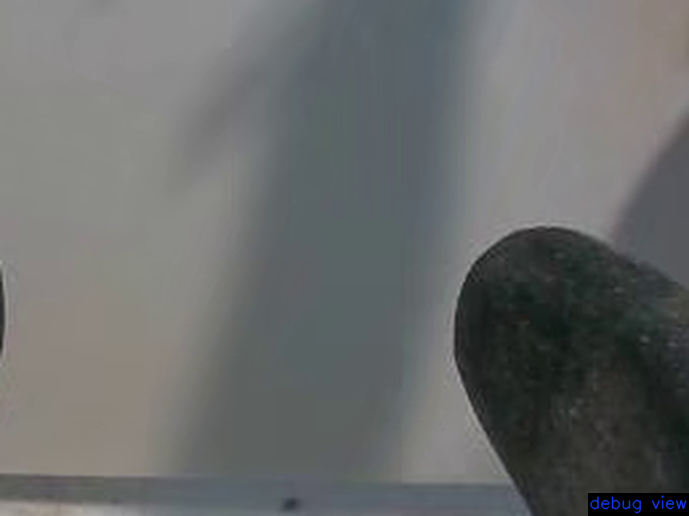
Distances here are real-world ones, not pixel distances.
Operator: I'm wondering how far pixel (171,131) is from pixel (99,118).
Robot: Approximately 1.6 cm.
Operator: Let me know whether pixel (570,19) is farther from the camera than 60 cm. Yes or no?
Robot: No.
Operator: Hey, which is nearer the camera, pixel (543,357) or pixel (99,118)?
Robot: Pixel (543,357).
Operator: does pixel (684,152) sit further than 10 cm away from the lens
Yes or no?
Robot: Yes.
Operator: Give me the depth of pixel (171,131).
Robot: Approximately 22.7 cm.
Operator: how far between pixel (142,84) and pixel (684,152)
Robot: Approximately 12.3 cm.
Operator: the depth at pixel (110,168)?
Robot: Approximately 22.6 cm.
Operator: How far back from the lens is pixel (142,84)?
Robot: Approximately 22.1 cm.
